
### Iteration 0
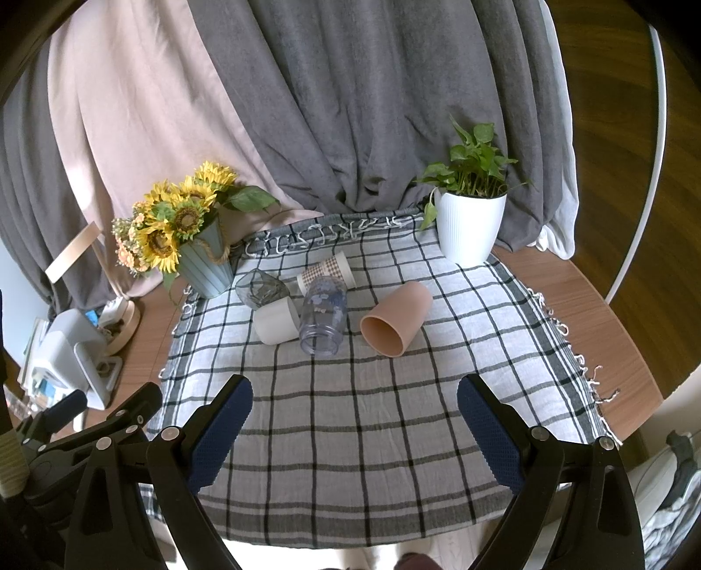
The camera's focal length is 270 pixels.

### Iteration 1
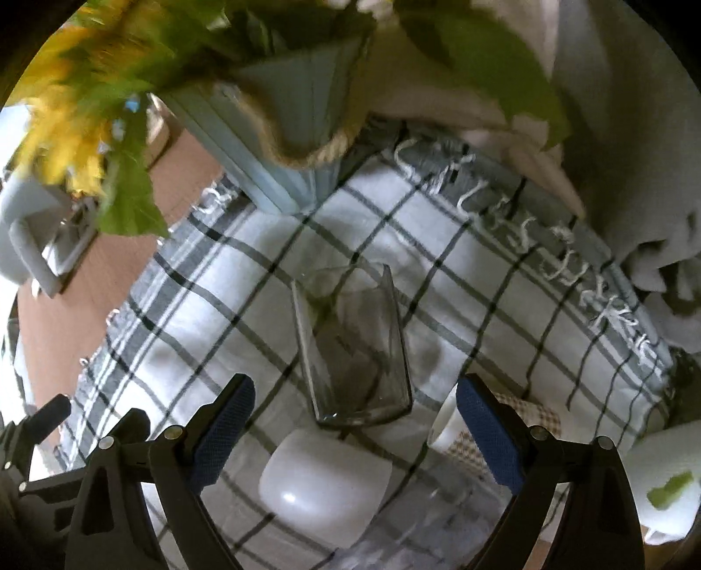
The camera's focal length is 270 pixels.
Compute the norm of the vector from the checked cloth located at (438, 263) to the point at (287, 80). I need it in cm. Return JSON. {"answer_cm": 18.0}
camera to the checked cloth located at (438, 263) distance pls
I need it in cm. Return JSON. {"answer_cm": 22.2}
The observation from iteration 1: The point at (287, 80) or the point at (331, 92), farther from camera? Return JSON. {"answer": "point at (331, 92)"}
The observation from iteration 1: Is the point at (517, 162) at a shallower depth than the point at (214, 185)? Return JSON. {"answer": true}
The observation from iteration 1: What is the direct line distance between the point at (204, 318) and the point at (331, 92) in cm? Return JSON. {"answer_cm": 19.4}
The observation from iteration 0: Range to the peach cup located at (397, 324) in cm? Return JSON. {"answer_cm": 34.3}
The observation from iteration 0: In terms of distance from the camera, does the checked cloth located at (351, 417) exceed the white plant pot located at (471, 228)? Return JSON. {"answer": false}
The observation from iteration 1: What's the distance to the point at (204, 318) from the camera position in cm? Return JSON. {"answer_cm": 20.5}
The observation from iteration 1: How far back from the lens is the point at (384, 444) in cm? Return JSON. {"answer_cm": 17.7}
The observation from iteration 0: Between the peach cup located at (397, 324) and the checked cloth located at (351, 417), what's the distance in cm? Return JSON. {"answer_cm": 13.5}
